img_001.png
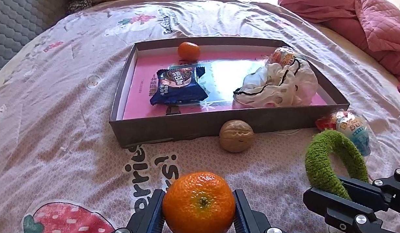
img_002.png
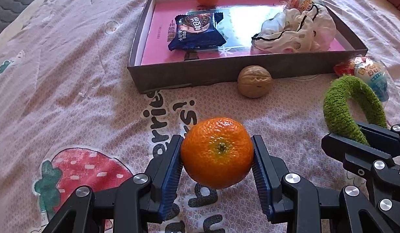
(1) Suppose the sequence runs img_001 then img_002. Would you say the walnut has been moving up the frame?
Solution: yes
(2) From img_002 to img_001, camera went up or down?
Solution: up
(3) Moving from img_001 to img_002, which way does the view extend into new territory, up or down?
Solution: down
